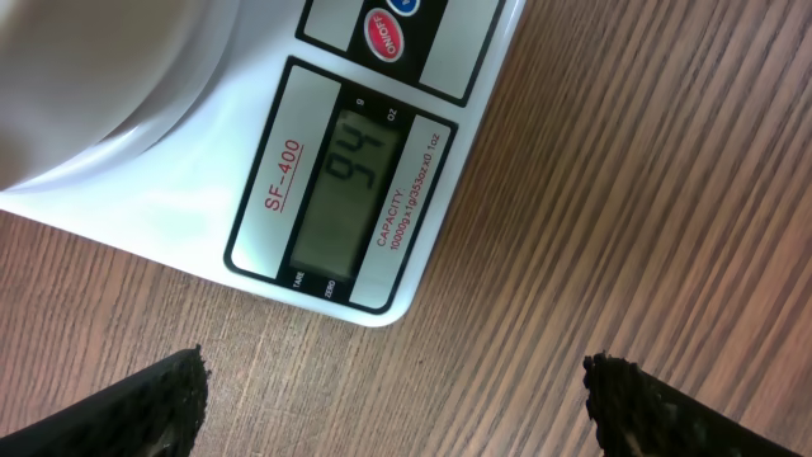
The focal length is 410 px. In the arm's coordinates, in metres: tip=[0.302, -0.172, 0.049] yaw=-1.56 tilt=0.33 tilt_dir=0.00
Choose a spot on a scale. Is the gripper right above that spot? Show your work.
Scale: at (154, 179)
Where the gripper would land: (404, 312)
Offset right in the picture ~ -0.076 m
Offset up in the picture ~ 0.044 m
Picture right, in the arm's axes = (cos(yaw), sin(yaw)) = (cos(-1.56), sin(-1.56)) = (0.011, -1.000)
Picture up, in the arm's axes = (-sin(yaw), cos(yaw)) = (1.000, 0.011)
Move = offset right * picture right + offset up * picture up = -0.076 * (0.011, -1.000) + 0.044 * (1.000, 0.011) = (0.043, 0.076) m
New position = tip + move = (0.302, -0.172) + (0.043, 0.076) = (0.345, -0.096) m
Length of the move = sqrt(0.043**2 + 0.076**2) = 0.087 m
Lined up (within 0.02 m)? 0.087 >= 0.02, so no
